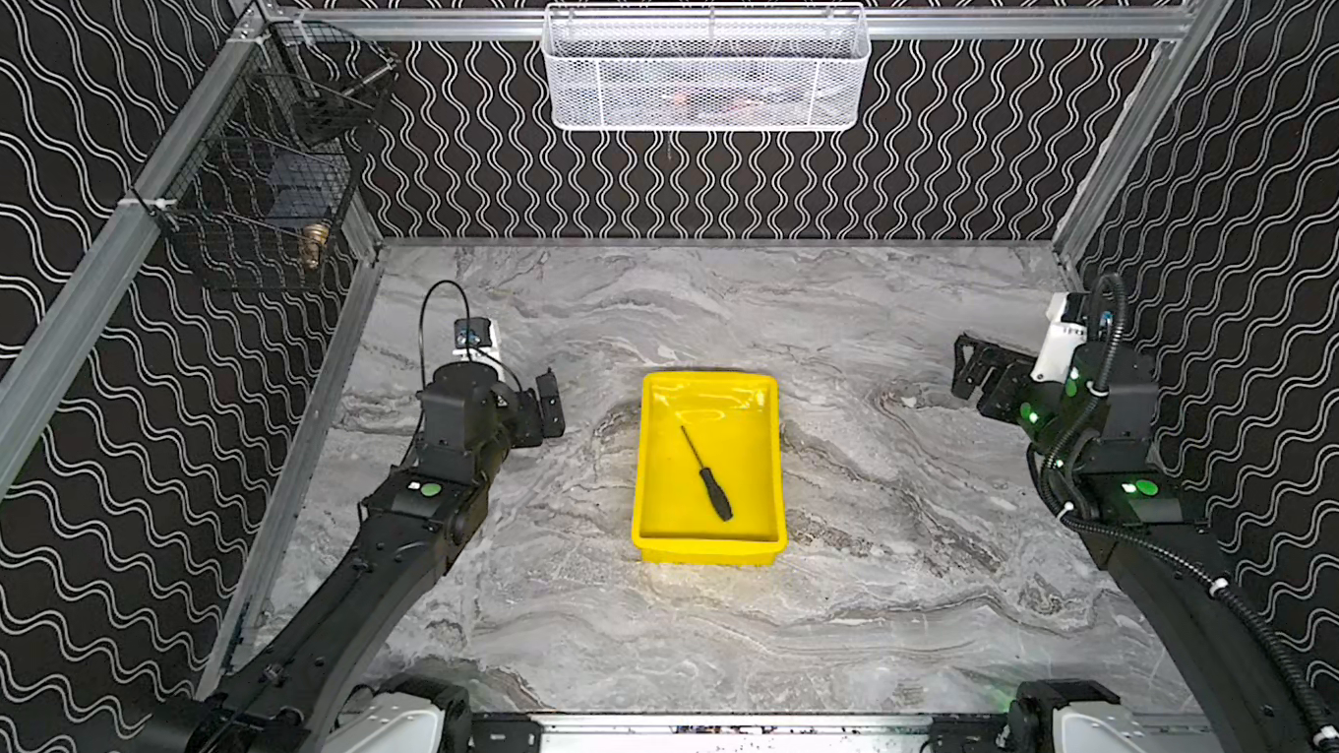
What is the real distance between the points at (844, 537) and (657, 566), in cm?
23.5
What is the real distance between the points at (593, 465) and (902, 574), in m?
0.411
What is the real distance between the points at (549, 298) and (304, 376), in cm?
37.5
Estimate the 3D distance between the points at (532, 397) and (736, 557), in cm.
32.3
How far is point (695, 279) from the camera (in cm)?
118.9
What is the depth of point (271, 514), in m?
0.984
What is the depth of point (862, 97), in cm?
92.9
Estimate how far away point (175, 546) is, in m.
0.805
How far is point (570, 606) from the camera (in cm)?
86.1
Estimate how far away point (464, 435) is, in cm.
63.1
